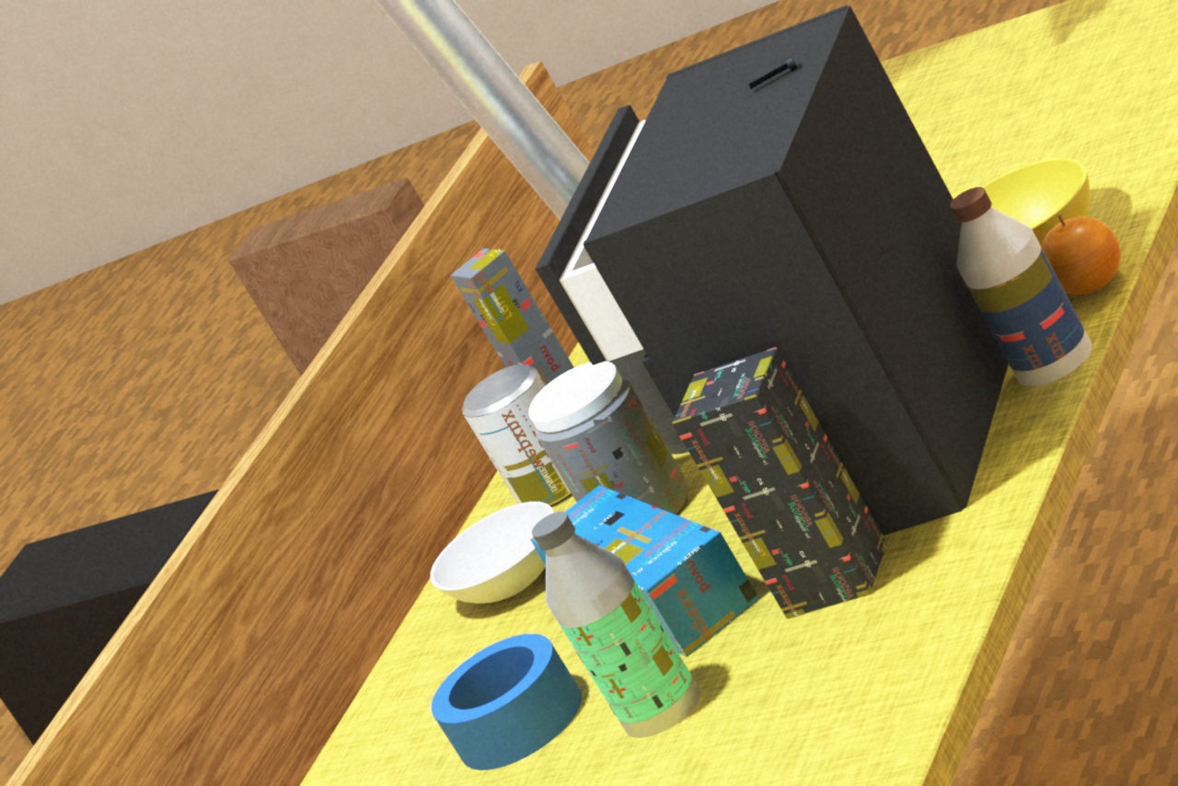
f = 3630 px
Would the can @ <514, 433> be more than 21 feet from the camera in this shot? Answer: nope
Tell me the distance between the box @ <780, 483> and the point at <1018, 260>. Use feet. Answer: 1.0
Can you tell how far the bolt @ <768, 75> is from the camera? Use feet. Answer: 9.2
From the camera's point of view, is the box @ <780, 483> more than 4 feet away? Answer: yep
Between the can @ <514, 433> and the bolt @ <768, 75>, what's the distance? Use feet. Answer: 1.5
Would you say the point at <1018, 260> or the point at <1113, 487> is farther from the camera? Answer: point at <1113, 487>
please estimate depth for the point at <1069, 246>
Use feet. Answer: 9.7
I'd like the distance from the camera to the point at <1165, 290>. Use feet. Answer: 15.5
